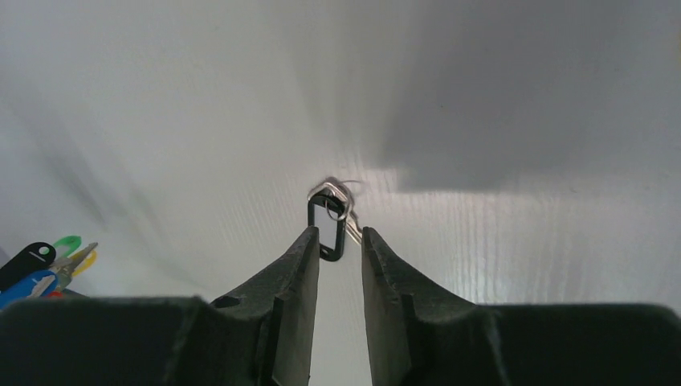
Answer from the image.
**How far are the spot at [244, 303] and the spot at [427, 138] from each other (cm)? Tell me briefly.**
Between the spot at [244, 303] and the spot at [427, 138], the distance is 9.6 centimeters.

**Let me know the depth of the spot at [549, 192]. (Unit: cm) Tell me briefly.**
The distance between the lens and the spot at [549, 192] is 12.6 centimeters.

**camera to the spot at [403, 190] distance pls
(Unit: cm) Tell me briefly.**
The spot at [403, 190] is at a depth of 15.4 centimeters.

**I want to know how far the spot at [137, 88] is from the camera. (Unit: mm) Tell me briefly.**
Seen from the camera, the spot at [137, 88] lies at a depth of 201 millimeters.

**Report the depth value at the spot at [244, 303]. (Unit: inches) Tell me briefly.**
The depth of the spot at [244, 303] is 2.8 inches.

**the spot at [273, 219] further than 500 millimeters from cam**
No.

